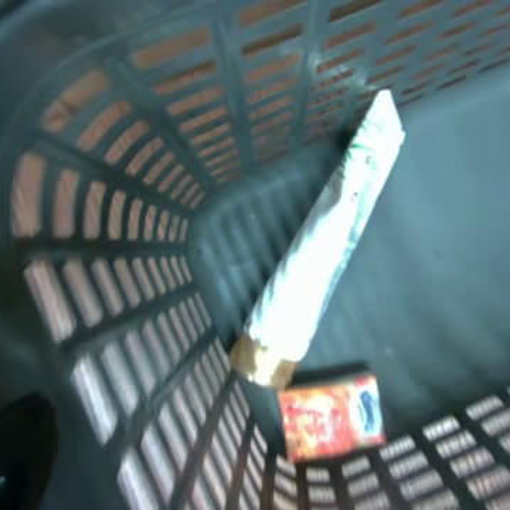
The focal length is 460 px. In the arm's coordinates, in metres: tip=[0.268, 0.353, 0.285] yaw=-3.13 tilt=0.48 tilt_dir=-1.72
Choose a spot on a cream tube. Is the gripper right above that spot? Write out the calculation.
Cream tube: pixel (289, 309)
Where the gripper would land: (257, 309)
Offset right in the picture ≈ 0.022 m
Offset up in the picture ≈ 0.001 m
Picture right, in the arm's axes = (cos(yaw), sin(yaw)) = (cos(-3.13), sin(-3.13)) = (-1.000, -0.012)
Picture up, in the arm's axes = (-sin(yaw), cos(yaw)) = (0.012, -1.000)
Move = offset right × picture right + offset up × picture up = 0.022 × (-1.000, -0.012) + 0.001 × (0.012, -1.000) = (-0.022, -0.001) m
Goal = tip + move = (0.268, 0.353) + (-0.022, -0.001) = (0.246, 0.352) m
Length of the move = √((-0.022)² + (-0.001)²) = 0.022 m
Lined up (within 0.02 m)? 0.022 ≥ 0.02, so no
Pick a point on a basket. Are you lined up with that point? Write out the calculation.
Basket: pixel (119, 160)
Where the gripper would land: (257, 309)
Offset right in the picture ≈ -0.062 m
Offset up in the picture ≈ 0.076 m
Picture right, in the arm's axes = (cos(yaw), sin(yaw)) = (cos(-3.13), sin(-3.13)) = (-1.000, -0.012)
Picture up, in the arm's axes = (-sin(yaw), cos(yaw)) = (0.012, -1.000)
Move = offset right × picture right + offset up × picture up = -0.062 × (-1.000, -0.012) + 0.076 × (0.012, -1.000) = (0.063, -0.075) m
Goal = tip + move = (0.268, 0.353) + (0.063, -0.075) = (0.331, 0.278) m
Length of the move = √(0.063² + (-0.075)²) = 0.098 m
Lined up (within 0.02 m)? 0.098 ≥ 0.02, so no
